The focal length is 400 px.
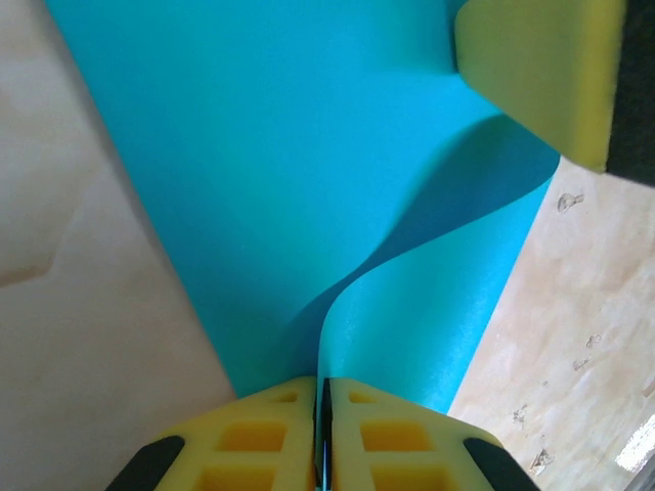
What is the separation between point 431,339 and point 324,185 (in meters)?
0.053

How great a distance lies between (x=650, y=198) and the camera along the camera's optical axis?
0.155 metres

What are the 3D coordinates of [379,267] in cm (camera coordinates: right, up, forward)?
(1.3, -0.4, 9.2)

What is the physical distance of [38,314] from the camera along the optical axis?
0.061 m

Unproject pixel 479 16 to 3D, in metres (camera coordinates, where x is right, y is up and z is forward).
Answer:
(0.030, 0.043, 0.074)

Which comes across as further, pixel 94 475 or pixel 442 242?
pixel 442 242

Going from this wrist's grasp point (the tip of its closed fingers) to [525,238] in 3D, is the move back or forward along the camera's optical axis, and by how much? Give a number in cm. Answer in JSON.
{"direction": "forward", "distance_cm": 2.4}

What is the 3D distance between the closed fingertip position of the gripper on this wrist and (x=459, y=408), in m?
0.056

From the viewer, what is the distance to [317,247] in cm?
8.2

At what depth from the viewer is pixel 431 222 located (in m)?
0.096

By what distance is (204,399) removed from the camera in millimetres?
80

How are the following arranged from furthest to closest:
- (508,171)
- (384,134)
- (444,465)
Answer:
(508,171)
(384,134)
(444,465)

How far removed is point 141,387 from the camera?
0.073 meters

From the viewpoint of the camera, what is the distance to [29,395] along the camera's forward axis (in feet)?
0.208

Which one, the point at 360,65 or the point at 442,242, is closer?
the point at 360,65

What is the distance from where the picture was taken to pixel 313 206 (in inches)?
3.11

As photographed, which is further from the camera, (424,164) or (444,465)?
(424,164)

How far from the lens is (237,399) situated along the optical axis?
77 mm

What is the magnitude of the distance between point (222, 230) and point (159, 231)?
0.035 feet

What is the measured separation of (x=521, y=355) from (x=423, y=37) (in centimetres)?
10.8

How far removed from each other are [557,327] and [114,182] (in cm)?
14.9

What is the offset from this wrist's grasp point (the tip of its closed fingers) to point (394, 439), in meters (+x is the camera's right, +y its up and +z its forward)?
(0.012, 0.000, -0.022)

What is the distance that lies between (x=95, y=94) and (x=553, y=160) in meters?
0.113

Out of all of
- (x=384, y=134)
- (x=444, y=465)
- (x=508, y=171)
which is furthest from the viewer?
(x=508, y=171)

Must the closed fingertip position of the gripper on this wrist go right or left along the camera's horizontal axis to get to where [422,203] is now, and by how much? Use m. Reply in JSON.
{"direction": "right", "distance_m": 0.023}

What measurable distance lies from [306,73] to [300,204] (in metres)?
0.023

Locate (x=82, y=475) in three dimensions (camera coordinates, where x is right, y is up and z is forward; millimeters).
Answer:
(-43, -41, 71)
